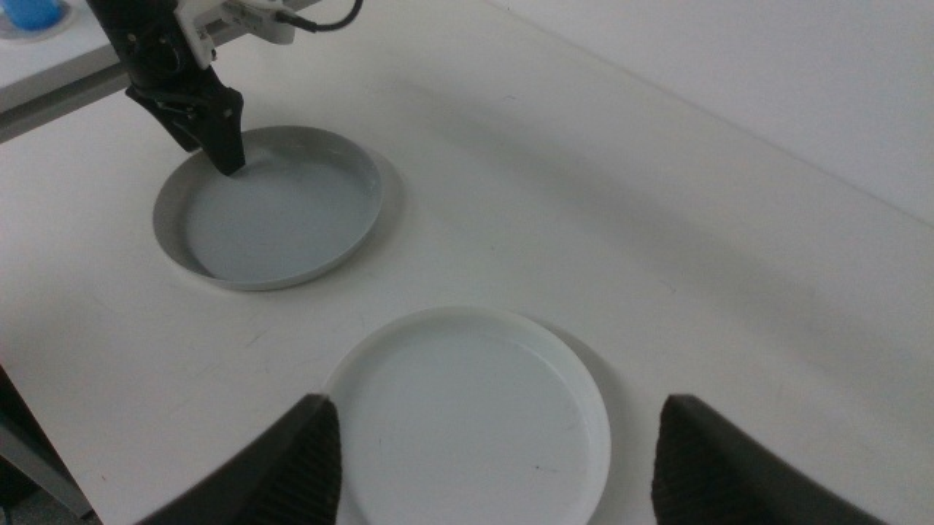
- Need the left-right offset of the white bowl at (469,416) wrt the fingertips. Tell me briefly.
- Probably 0.7cm left.
- Forward distance along the gripper's pointing direction, fingertips to the white bowl at (469,416)? Tell me briefly.
- 27.3cm or so.
